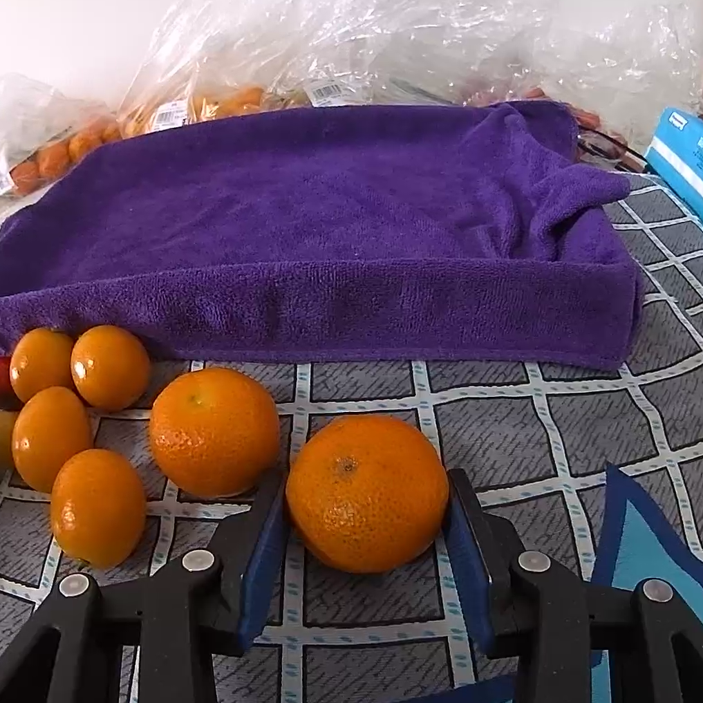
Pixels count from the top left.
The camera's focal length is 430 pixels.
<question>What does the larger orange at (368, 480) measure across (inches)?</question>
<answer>1.5 inches</answer>
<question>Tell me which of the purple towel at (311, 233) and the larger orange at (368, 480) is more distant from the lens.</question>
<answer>the purple towel</answer>
